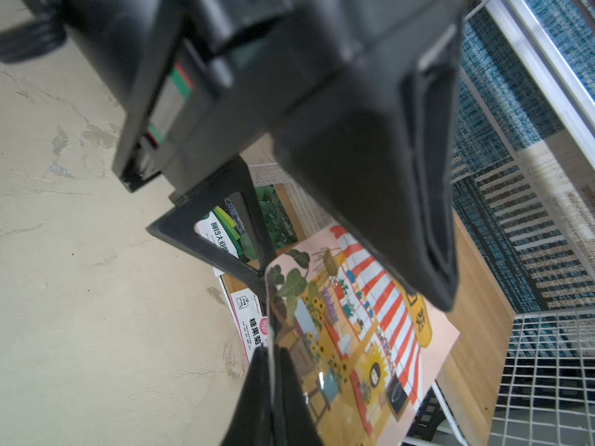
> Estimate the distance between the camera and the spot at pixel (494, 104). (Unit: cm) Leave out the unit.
42.0
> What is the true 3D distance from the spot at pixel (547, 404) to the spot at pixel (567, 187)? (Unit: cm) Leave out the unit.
28.0
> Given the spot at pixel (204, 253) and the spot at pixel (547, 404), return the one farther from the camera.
spot at pixel (547, 404)
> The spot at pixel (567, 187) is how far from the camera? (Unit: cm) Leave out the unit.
39.4
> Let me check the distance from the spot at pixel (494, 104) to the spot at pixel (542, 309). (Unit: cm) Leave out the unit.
31.2
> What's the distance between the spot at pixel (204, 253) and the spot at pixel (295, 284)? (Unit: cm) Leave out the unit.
4.9
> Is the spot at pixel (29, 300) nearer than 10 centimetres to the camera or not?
no
